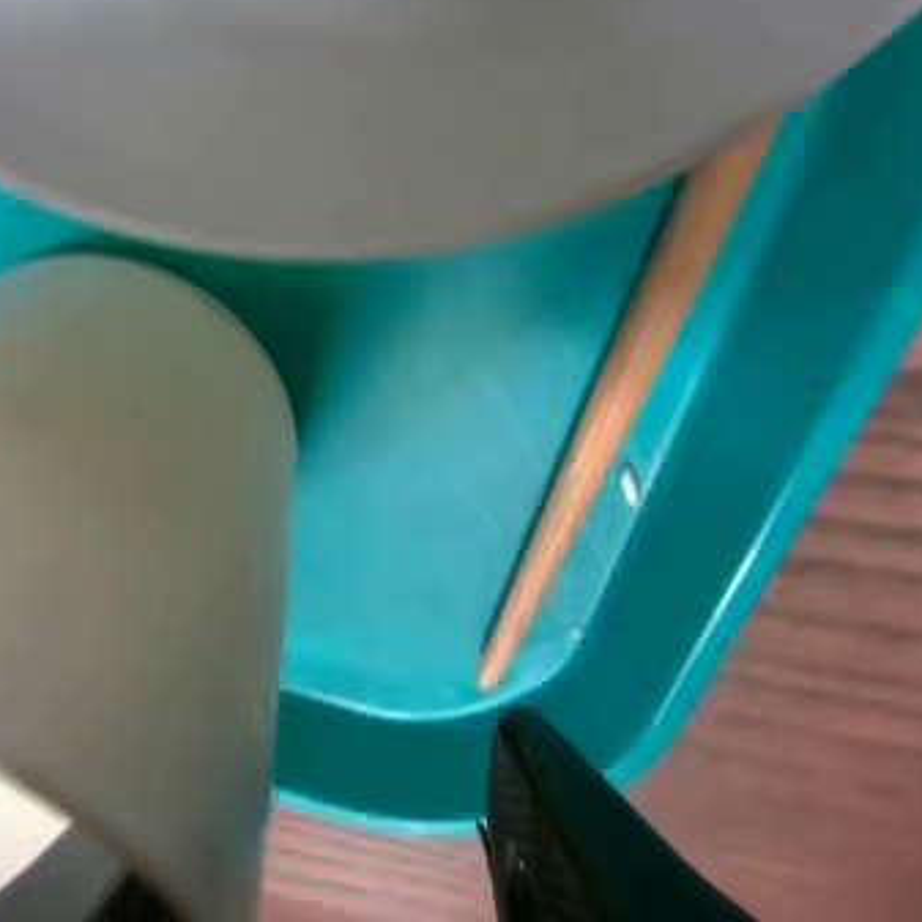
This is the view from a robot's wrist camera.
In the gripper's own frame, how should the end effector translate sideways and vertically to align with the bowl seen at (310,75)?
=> Move the gripper 0.5cm left and 6.6cm up.
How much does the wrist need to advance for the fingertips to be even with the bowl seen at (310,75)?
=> Around 2.9cm to go.
